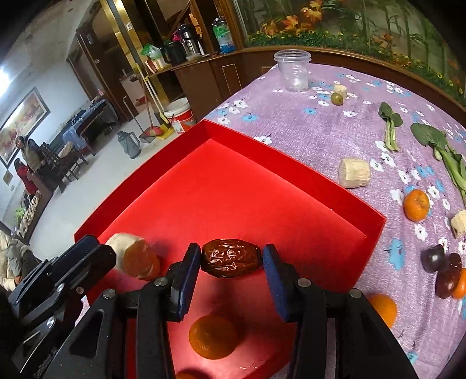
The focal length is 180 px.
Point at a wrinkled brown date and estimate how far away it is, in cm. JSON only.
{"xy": [231, 258], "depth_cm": 11.6}
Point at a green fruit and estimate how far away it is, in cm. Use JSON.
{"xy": [337, 98], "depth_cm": 23.6}
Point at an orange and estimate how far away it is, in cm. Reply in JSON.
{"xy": [213, 335], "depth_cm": 9.1}
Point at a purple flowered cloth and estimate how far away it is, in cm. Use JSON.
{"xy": [306, 131], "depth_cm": 22.1}
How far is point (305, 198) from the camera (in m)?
0.158
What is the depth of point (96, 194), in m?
1.724
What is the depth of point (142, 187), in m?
0.208
